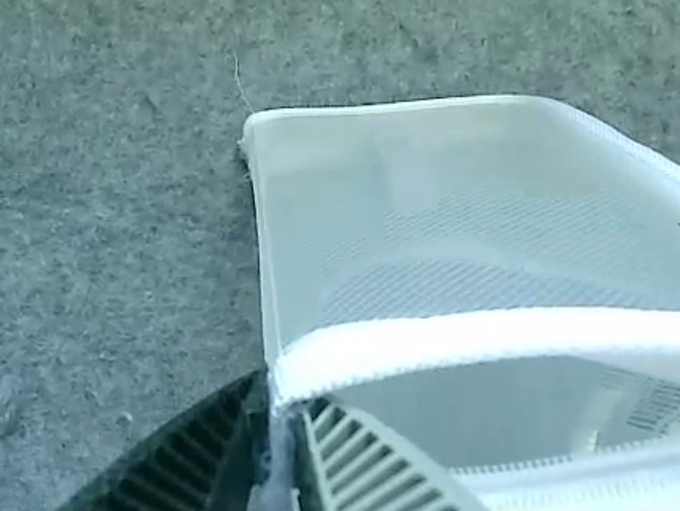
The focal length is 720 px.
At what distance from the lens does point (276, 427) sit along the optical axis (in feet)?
0.411

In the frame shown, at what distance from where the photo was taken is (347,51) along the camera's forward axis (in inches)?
12.31

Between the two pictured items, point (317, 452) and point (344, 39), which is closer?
point (317, 452)

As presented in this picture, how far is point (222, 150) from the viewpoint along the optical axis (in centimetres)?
30.4

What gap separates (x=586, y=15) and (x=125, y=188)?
210mm

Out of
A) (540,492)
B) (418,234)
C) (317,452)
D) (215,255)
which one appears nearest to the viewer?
(317,452)

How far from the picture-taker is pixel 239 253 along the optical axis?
30.0 cm

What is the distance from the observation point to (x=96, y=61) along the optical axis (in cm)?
30.5

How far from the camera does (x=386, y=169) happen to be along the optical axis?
303mm

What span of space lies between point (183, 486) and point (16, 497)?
0.731ft

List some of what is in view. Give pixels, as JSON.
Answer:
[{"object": "pouch", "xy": [502, 223]}]

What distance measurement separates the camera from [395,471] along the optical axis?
0.342ft

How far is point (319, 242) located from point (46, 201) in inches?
4.57

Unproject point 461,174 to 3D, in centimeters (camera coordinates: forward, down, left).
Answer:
(29.5, -3.3, -4.8)

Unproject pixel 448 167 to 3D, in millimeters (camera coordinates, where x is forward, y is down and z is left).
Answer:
(298, -35, -44)

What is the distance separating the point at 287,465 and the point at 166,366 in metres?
0.181

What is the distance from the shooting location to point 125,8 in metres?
0.309

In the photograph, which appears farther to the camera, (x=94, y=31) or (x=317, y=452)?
(x=94, y=31)
